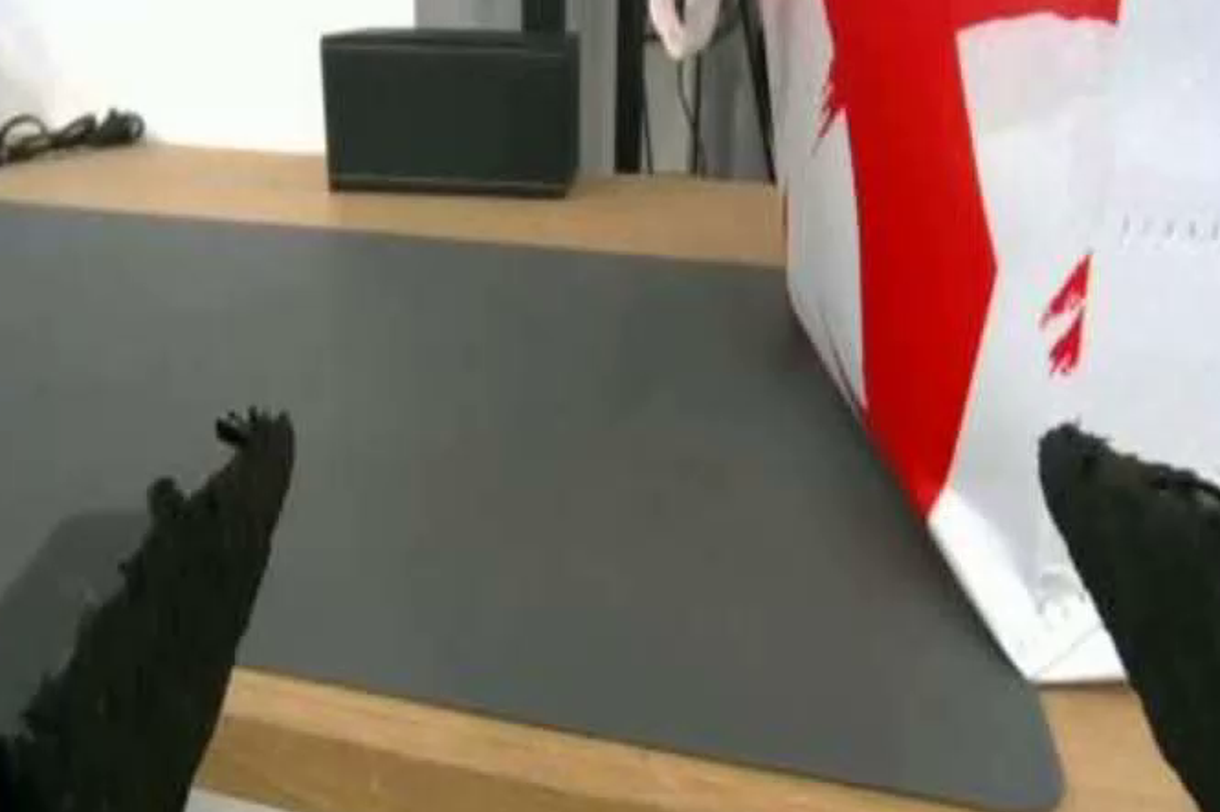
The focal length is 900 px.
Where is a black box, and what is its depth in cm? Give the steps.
Location: (432, 109)
Endpoints: (325, 112), (576, 112)
Size in the image = 576 - 325 = 251 px
Real size ≈ 20.5 cm
Depth = focal length × real size / size in the image = 900 × 20.5 / 251 = 73.5 cm
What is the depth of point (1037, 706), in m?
0.244
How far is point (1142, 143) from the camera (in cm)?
20.7
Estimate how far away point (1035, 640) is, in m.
0.240
